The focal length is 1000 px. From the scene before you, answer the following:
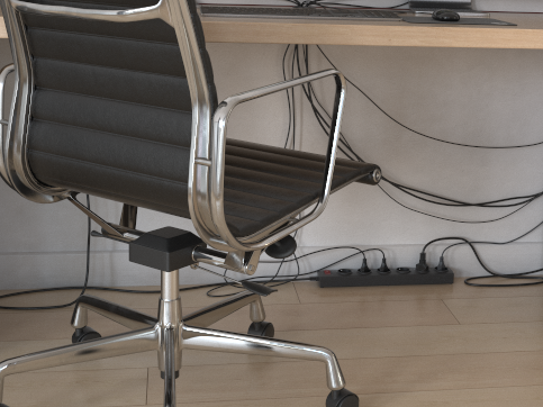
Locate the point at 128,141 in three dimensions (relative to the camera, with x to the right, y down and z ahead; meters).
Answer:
(-0.25, -0.11, 1.76)

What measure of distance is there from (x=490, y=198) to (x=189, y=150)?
134cm

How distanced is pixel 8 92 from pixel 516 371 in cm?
142

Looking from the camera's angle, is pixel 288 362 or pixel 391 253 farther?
pixel 391 253

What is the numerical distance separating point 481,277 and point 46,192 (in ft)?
4.36

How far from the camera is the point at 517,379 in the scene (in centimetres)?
215

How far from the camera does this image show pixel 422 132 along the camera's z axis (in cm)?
271

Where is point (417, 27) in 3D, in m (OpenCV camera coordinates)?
(0.30, -0.36, 2.03)

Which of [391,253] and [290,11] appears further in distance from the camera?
[391,253]

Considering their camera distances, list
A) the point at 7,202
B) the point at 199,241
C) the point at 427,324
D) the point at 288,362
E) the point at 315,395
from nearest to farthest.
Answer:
the point at 199,241 < the point at 315,395 < the point at 288,362 < the point at 427,324 < the point at 7,202

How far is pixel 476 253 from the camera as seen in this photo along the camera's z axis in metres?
2.78

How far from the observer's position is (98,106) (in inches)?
70.8

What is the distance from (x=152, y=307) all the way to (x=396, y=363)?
2.21ft

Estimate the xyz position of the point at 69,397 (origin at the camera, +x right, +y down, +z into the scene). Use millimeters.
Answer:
(-400, 385, 2073)

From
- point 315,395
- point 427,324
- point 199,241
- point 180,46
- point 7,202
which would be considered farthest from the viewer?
point 7,202

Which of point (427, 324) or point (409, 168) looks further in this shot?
point (409, 168)

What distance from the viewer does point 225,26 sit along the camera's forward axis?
1.99 m

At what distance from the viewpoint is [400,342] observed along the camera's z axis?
2347 millimetres

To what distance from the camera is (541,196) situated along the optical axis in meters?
2.79

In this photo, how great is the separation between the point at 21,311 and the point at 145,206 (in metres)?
0.87

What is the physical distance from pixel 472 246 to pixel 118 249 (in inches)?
38.1

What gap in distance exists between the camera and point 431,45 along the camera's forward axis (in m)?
2.05

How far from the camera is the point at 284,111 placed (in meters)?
2.65
